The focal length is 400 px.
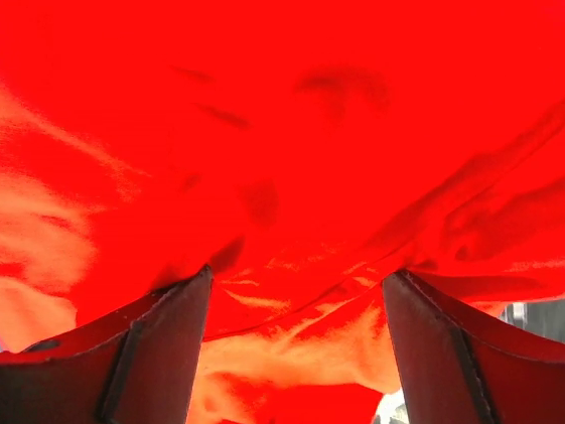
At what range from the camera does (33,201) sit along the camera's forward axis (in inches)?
4.96

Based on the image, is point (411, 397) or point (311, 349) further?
point (311, 349)

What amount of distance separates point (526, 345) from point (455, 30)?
7.2 cm

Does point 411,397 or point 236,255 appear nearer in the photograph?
point 411,397

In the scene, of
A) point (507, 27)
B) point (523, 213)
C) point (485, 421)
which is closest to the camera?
point (485, 421)

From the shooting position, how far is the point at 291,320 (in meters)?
0.15

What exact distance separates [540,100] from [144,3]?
0.340 ft

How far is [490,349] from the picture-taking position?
0.07 metres

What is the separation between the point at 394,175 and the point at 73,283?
0.12 m

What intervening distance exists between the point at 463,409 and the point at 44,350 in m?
0.08

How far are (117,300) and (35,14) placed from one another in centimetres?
9.3

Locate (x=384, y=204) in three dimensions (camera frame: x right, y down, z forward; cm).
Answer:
(3.2, -0.2, 12.1)

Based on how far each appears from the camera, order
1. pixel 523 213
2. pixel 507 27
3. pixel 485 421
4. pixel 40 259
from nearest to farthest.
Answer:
pixel 485 421
pixel 507 27
pixel 523 213
pixel 40 259

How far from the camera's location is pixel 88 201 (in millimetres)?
124

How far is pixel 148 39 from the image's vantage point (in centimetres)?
9.9

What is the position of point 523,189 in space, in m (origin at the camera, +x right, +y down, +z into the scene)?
(0.074, -0.007, 0.118)

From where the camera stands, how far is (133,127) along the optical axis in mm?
112

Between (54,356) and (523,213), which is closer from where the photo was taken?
(54,356)

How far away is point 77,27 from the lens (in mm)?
98

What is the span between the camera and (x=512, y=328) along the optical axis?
83 millimetres

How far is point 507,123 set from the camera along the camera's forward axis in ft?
0.35

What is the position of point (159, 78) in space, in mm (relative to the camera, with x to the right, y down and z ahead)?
(-32, -35, 105)

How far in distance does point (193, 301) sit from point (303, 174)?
2.11 inches
